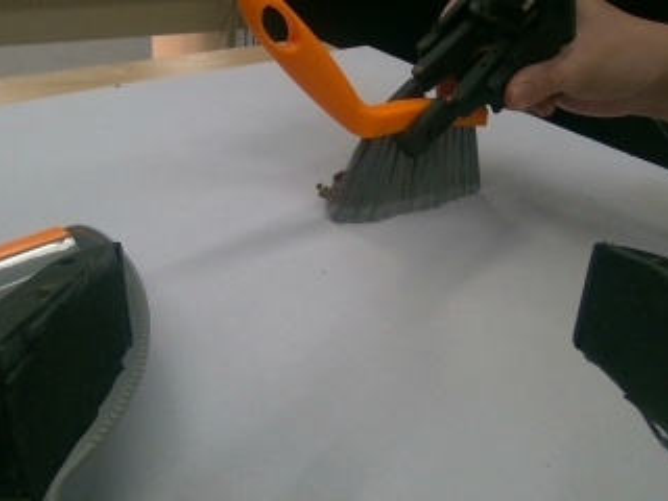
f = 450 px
How far is point <522, 170> from where the picture was taken? No need to be exact. Answer: Looks like 44 cm.
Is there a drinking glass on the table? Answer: No, there is no drinking glass in view on the table.
Please compute the straight-line distance between the bristles at <406, 178> and point <128, 456>. No need to be exact. Answer: Looks like 24 cm.
Estimate depth: the bristles at <406, 178>. No need to be exact. Answer: The camera is 33 cm from the bristles at <406, 178>.
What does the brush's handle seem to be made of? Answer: It seems to be made of plastic.
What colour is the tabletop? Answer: The tabletop is a pale greyish white.
